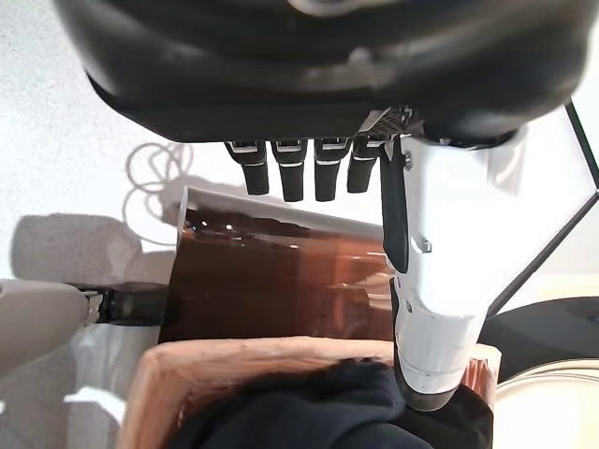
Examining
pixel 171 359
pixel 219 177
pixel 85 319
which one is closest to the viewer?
pixel 171 359

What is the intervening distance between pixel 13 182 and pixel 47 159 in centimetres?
4.5

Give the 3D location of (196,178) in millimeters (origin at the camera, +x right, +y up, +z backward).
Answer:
(-162, 63, -436)

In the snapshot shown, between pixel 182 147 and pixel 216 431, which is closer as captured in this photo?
pixel 216 431

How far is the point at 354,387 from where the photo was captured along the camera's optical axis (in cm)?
17.1

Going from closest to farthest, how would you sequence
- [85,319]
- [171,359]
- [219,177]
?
[171,359], [85,319], [219,177]

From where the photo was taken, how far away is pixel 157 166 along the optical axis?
0.418 metres

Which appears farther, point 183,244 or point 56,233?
point 56,233

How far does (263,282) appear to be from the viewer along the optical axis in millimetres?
226

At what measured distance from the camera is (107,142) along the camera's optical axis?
15.61 inches

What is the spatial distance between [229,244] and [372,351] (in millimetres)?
113

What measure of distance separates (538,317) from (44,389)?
553 mm

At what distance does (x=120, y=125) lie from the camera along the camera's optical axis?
15.94 inches

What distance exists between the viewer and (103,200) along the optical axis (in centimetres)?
38.8

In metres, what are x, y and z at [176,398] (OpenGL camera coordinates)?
(-0.076, -0.103, -0.174)

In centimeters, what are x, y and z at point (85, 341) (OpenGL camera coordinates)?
(-27.4, -14.8, -36.9)

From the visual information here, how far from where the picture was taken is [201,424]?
0.575ft

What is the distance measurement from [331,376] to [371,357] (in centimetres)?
2.6

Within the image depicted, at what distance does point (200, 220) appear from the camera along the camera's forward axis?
7.34 inches

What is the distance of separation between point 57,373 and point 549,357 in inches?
20.95

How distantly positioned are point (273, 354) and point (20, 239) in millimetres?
378

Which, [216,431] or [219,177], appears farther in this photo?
[219,177]

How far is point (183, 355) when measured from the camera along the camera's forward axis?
0.148 m
